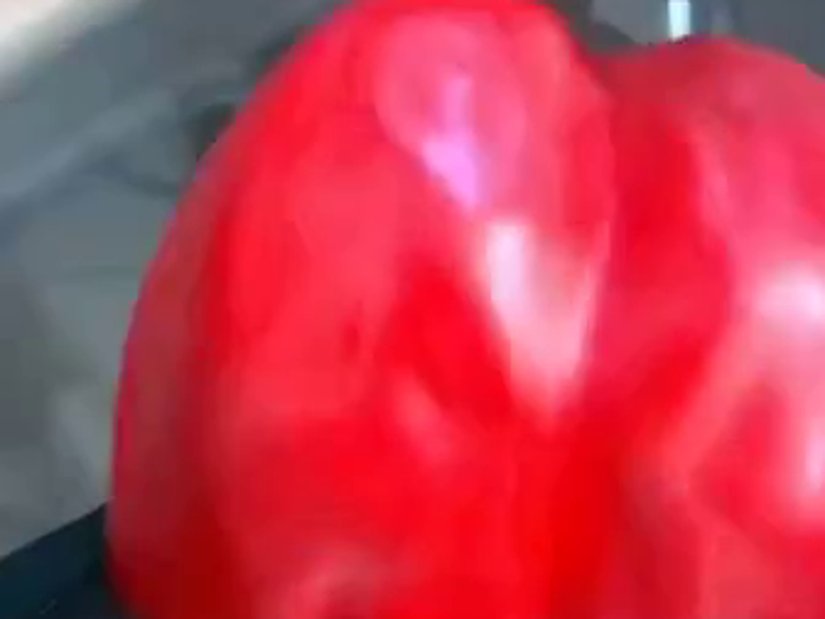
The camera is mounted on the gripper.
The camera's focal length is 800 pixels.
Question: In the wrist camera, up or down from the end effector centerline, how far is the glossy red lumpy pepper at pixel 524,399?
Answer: up by 0.031 meters

